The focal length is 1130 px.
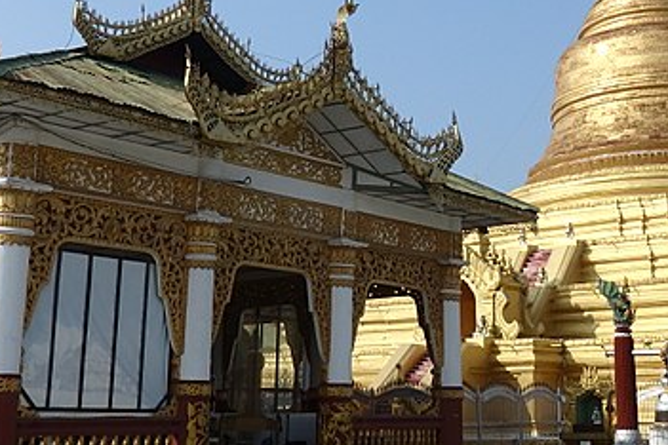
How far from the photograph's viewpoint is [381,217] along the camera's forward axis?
1662cm

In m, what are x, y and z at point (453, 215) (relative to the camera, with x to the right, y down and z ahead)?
(1.92, -0.11, 17.95)

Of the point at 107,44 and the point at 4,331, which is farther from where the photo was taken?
the point at 107,44

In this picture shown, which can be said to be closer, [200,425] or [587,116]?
[200,425]

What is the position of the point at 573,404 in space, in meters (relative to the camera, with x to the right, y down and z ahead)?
(5.84, 4.41, 27.43)

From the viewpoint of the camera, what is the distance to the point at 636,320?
31267 millimetres

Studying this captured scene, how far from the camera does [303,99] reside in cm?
1473

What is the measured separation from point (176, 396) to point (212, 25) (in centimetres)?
606

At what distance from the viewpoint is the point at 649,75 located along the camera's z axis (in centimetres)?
3962

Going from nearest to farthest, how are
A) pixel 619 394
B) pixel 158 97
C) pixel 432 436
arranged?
pixel 158 97, pixel 432 436, pixel 619 394

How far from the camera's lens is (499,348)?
2963 centimetres

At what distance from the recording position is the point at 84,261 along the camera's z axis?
13.4 m

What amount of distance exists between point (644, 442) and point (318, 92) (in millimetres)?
11671

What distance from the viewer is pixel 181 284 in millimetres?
13827

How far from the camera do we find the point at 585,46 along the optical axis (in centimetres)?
4248

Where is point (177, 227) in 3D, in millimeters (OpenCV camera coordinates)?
(-1866, 45, 13858)

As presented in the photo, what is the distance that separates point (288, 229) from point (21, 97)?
14.4ft

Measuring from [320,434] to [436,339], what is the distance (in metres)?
3.04

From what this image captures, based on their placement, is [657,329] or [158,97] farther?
[657,329]

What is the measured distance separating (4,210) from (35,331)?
58.3 inches

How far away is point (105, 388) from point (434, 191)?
219 inches

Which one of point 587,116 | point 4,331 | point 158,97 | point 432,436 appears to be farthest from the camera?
point 587,116

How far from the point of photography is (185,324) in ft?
45.4
